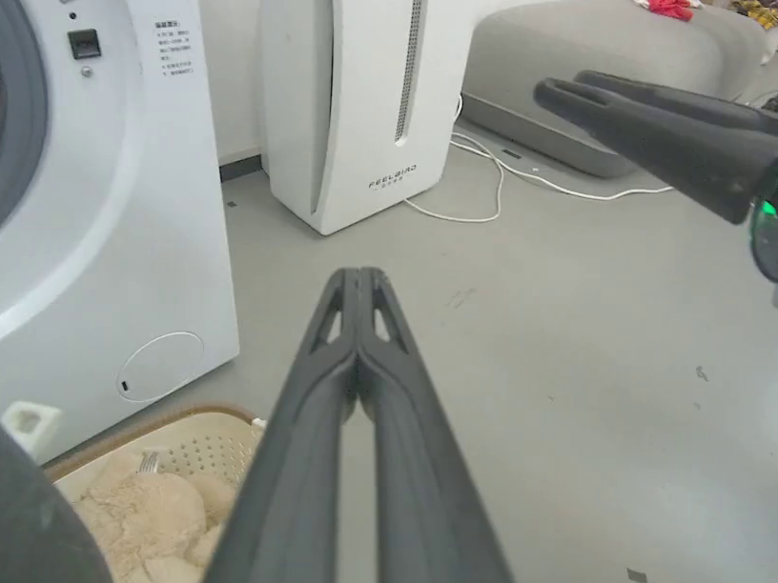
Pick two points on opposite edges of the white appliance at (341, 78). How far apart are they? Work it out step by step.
Actual size ≈ 39.6 cm
Endpoints: (262, 78), (461, 78)
Size in pixels = 461 − 262 = 199 px
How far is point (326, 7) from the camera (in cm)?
74.6
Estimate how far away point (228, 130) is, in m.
1.059
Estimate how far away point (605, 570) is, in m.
0.545
